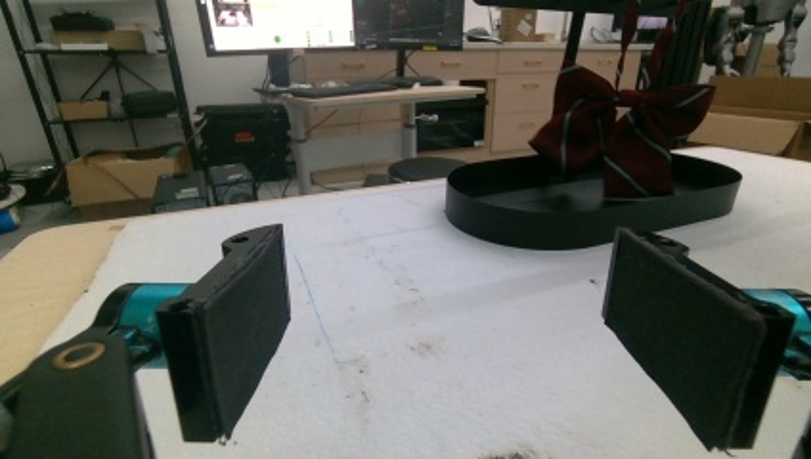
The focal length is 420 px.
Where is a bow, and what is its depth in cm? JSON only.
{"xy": [584, 136], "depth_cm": 42.1}
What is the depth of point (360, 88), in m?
1.58
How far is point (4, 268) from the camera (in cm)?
34.7
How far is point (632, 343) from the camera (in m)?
0.09
